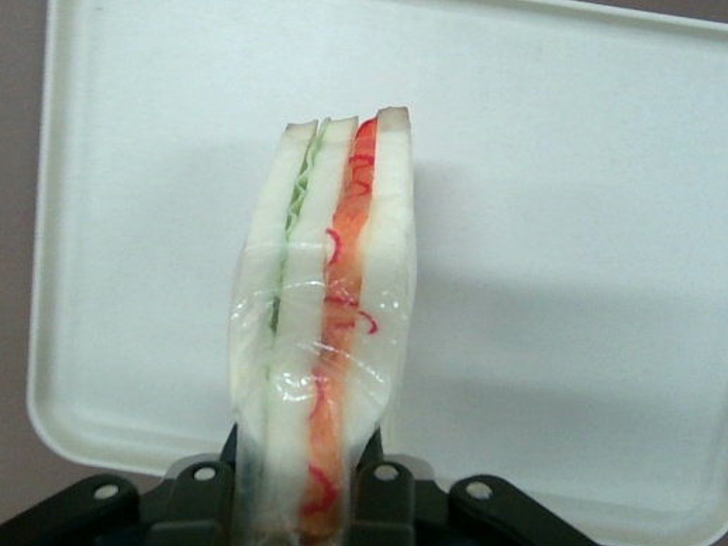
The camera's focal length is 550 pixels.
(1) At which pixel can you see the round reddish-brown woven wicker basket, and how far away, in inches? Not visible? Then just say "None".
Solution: None
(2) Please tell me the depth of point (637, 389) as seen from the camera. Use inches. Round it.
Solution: approximately 11 in
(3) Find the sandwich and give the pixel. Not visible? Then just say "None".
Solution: (321, 375)
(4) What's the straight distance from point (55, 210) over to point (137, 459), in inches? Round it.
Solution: approximately 6 in
